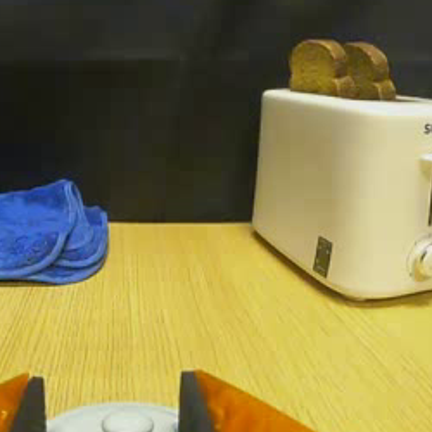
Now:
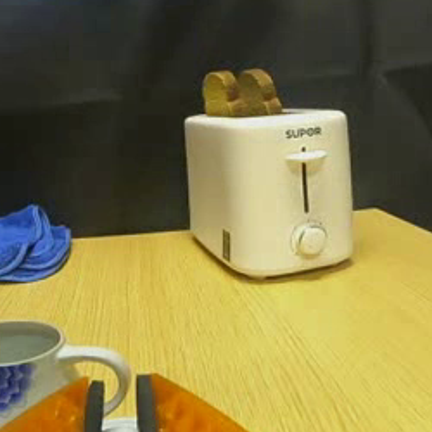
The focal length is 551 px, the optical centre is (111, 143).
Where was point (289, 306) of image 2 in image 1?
[409, 341]
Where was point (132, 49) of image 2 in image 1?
[203, 2]
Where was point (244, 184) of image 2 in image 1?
[363, 184]
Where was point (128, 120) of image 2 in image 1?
[189, 86]
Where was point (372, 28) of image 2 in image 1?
out of view
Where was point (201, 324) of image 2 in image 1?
[316, 368]
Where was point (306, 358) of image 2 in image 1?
out of view
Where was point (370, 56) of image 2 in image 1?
out of view
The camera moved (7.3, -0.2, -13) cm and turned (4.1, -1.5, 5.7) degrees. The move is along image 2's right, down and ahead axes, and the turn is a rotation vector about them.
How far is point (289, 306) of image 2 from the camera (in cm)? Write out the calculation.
Match in image 1: (409, 341)
Lens distortion: too large to triangulate
Depth ≈ 40.9 cm
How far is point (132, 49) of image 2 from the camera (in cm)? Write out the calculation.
Match in image 1: (203, 2)
Lens distortion: too large to triangulate
Depth ≈ 71.1 cm
